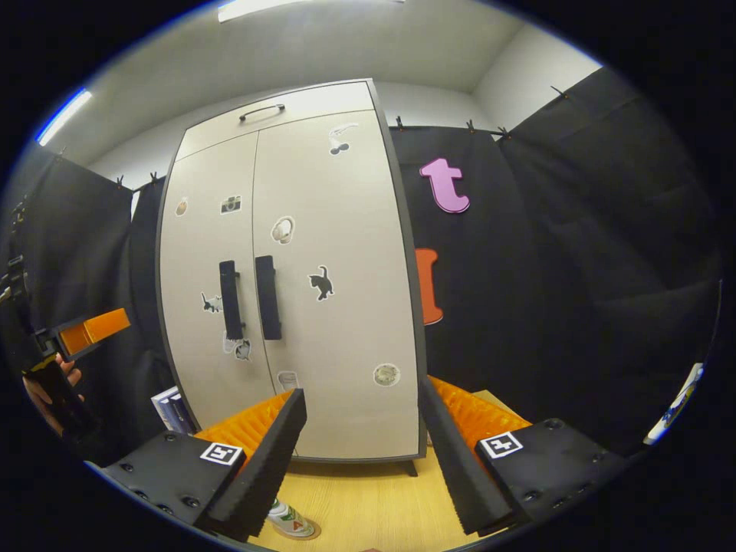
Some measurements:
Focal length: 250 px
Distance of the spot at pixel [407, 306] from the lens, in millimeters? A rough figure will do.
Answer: ~358 millimetres
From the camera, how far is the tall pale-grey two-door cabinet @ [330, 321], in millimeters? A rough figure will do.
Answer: ~356 millimetres
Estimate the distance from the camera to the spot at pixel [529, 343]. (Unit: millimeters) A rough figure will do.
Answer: ~852 millimetres
